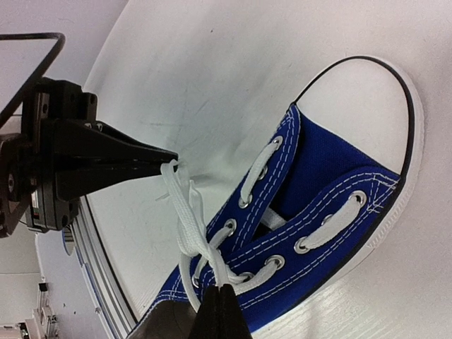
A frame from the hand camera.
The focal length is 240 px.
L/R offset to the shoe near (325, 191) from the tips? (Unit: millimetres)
45 right
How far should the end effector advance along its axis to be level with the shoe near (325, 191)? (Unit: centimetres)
2.7
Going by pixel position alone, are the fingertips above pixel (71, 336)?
yes
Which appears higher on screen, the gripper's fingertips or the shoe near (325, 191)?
the shoe near (325, 191)
